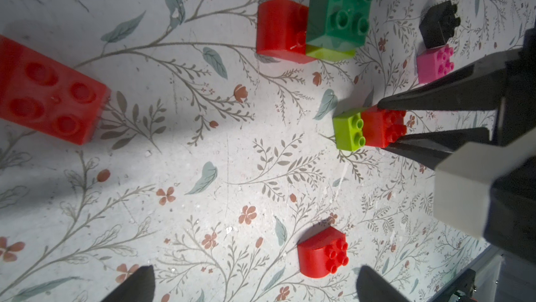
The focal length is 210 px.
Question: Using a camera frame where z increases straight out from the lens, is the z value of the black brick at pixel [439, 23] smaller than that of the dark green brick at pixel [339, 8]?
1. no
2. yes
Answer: 1.

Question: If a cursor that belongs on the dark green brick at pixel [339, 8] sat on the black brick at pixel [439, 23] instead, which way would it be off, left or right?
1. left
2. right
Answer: 2.

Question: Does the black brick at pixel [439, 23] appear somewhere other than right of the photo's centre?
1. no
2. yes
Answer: 1.

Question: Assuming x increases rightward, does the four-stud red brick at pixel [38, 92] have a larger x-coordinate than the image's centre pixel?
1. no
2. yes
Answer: 1.

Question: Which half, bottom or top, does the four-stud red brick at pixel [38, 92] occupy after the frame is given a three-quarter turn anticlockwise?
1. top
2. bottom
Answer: 1.

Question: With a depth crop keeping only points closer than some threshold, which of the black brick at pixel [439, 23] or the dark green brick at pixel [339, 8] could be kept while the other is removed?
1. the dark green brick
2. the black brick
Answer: 1.

